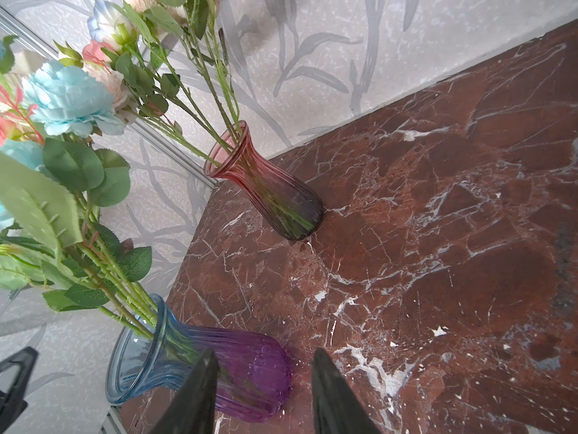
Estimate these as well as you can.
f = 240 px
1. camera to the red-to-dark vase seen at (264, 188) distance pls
40 cm.
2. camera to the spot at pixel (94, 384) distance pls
60 cm.
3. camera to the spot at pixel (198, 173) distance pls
91 cm.
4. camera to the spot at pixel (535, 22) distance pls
41 cm.
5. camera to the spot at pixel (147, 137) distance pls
79 cm.
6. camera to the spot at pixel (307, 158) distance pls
60 cm.
